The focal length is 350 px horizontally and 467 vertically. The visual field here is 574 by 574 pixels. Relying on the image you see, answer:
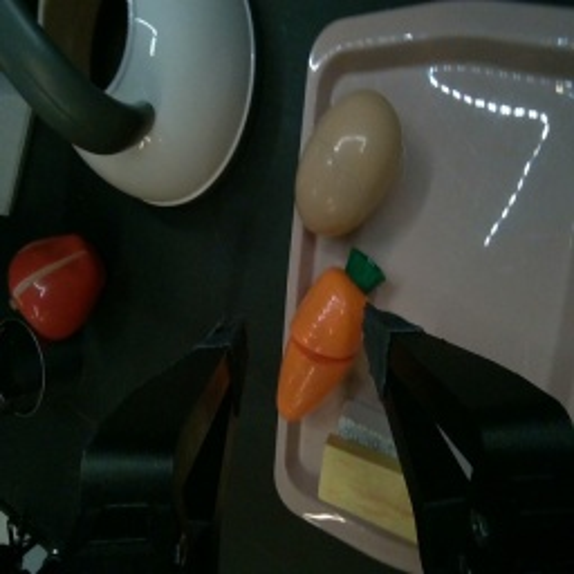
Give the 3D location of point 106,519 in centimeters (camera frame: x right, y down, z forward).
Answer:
(-3.6, 3.5, 7.0)

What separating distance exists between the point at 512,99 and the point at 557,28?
0.02 m

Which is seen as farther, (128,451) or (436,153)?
(436,153)

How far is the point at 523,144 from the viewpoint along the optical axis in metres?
0.16

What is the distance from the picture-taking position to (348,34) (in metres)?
0.17

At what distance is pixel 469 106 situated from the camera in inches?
6.60

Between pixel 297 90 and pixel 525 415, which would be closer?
pixel 525 415

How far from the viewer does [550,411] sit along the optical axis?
0.07 meters

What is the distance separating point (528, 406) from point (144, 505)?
81 millimetres

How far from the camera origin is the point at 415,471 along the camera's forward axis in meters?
0.10

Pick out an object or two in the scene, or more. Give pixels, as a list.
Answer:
- toy carrot [326,344]
- pink tray [505,247]
- pale yellow block [371,483]
- red tomato [54,283]
- white kettle [146,81]

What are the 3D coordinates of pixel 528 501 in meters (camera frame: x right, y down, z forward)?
(0.047, 0.032, 0.068)

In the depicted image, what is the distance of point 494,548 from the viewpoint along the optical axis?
2.70 inches

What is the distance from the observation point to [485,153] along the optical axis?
16.7cm

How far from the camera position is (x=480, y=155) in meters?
0.17

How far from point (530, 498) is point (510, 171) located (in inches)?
5.19
